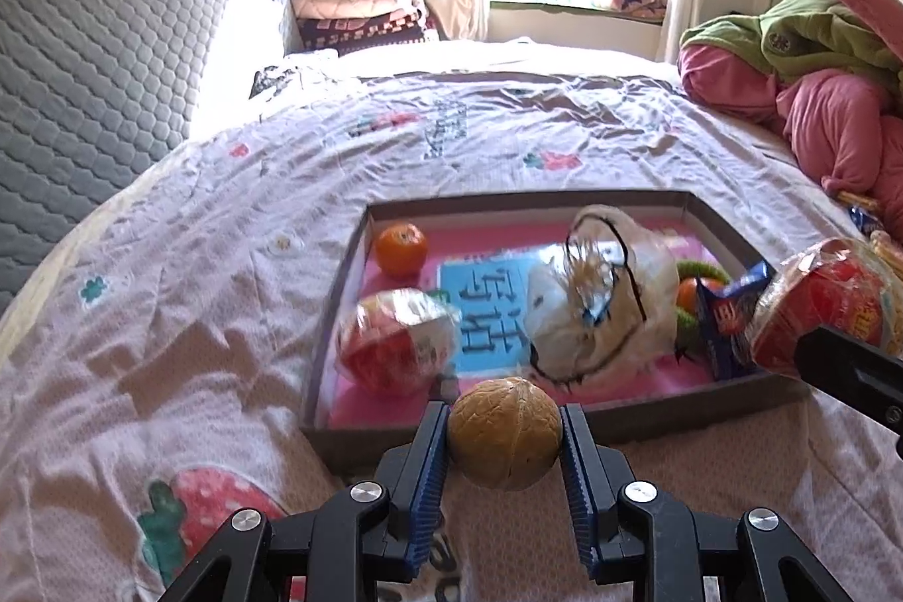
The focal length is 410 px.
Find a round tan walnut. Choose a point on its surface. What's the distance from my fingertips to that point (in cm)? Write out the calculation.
Where the fingertips would meet: at (507, 415), depth ≈ 13.1 cm
Round tan walnut: at (503, 432), depth ≈ 10.0 cm
Ahead = object depth − fingertip depth = 10.0 − 13.1 = -3.1 cm
Right of the fingertips ≈ -0.1 cm
Down from the fingertips ≈ -0.3 cm
Distance = √(ahead² + right² + down²) = √((-3.1)² + (-0.1)² + (-0.3)²) = 3.1 cm
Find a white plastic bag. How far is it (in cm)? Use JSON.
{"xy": [595, 299], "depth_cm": 22.4}
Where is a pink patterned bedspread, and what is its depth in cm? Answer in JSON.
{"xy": [217, 252], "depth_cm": 29.8}
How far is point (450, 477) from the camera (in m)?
0.173
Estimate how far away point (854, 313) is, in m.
0.091
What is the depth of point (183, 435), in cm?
17.5
